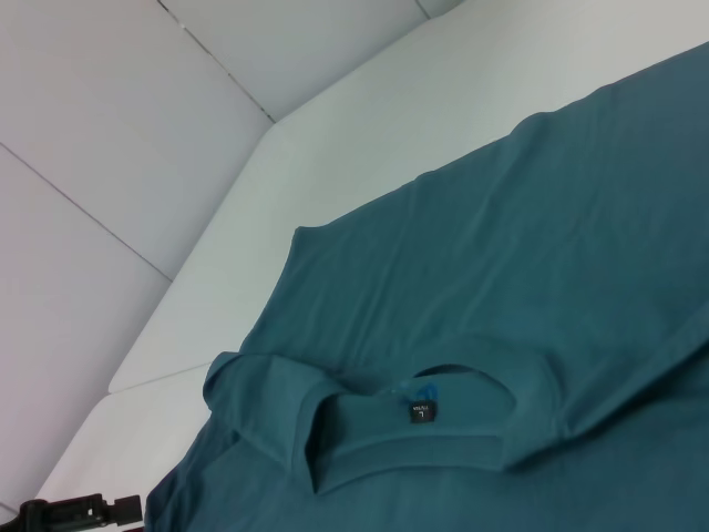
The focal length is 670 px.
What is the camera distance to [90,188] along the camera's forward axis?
3.239 ft

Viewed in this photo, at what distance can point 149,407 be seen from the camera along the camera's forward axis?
76.1 centimetres

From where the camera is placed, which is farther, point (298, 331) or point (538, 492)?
point (298, 331)

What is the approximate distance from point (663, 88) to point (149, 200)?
0.788m

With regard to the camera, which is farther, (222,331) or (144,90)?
(144,90)

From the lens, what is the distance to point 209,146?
3.788 ft

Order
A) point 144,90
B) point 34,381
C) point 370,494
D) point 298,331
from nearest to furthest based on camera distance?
point 370,494 → point 298,331 → point 34,381 → point 144,90

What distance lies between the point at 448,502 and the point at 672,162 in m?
0.250

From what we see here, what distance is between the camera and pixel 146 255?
3.383 ft

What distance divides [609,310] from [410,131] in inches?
17.28

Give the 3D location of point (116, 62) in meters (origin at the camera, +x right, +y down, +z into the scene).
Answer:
(-0.380, -0.321, 1.054)

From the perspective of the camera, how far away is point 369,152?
32.14 inches

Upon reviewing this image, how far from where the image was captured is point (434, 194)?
2.024 feet

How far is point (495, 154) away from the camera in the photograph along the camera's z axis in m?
0.587

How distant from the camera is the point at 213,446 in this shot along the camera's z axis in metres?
0.574

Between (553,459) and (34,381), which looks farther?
(34,381)

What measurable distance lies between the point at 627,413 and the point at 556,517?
0.194 ft

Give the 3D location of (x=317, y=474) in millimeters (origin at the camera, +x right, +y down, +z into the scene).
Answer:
(-30, 140, 457)

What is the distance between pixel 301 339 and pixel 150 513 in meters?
0.192

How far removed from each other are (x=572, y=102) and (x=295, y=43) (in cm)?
65.0

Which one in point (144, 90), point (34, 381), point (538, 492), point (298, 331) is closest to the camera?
point (538, 492)

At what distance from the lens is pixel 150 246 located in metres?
1.037

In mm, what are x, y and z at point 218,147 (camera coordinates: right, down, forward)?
(-247, -210, 1168)
